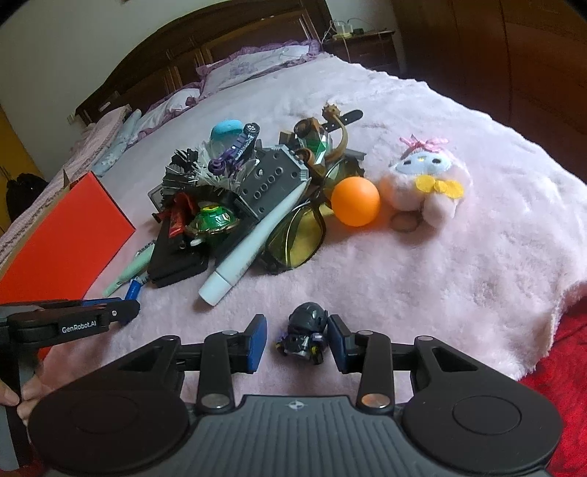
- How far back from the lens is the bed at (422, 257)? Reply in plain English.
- In this image, the depth of the bed at (422, 257) is roughly 17.7 cm.
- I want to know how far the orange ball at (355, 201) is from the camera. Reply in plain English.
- The camera's distance to the orange ball at (355, 201) comes out to 20.5 cm.
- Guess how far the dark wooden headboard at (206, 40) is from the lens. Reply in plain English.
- The picture puts the dark wooden headboard at (206, 40) at a depth of 135.7 cm.
